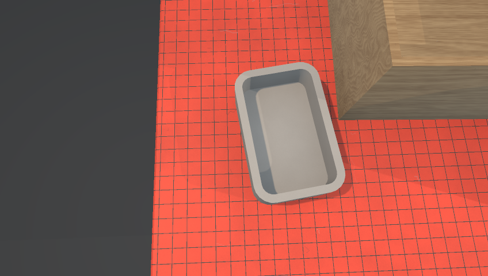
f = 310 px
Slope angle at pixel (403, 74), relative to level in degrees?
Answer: 90
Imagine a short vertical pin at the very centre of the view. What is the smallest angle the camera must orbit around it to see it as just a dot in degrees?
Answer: 15
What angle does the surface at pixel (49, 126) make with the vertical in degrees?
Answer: 90
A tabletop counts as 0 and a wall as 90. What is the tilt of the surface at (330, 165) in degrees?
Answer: 90
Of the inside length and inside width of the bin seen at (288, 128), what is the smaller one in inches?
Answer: 2.4
